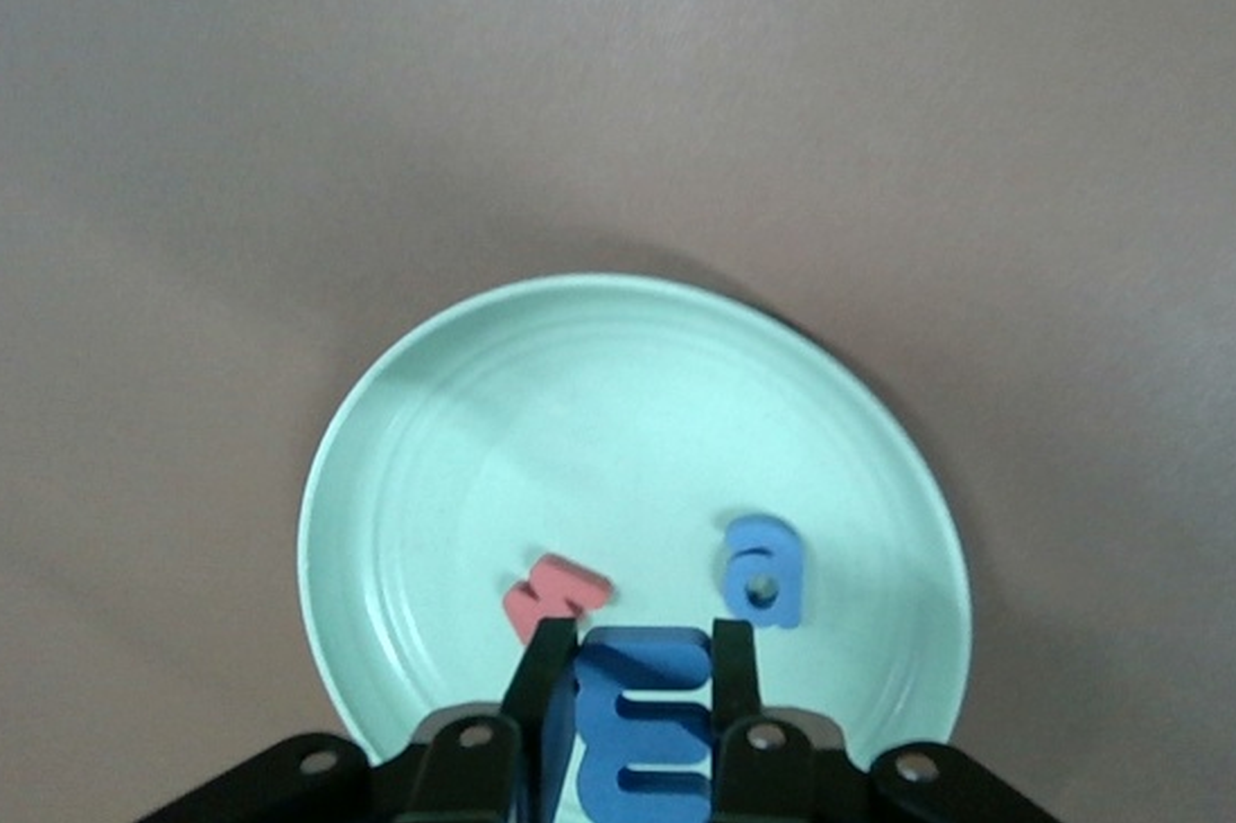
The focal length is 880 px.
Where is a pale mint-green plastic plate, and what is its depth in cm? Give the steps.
Pixel: (587, 418)
Edges: (303, 515), (950, 521)
Span in pixels = sqrt((950 - 303)^2 + (521 - 515)^2) = 647 px
Actual span ≈ 19.0 cm
Depth = focal length * actual span / span in pixels = 880 * 19.0 / 647 = 25.8 cm
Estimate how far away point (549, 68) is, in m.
0.25
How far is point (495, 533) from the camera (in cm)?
28.0
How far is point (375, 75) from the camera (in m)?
0.26
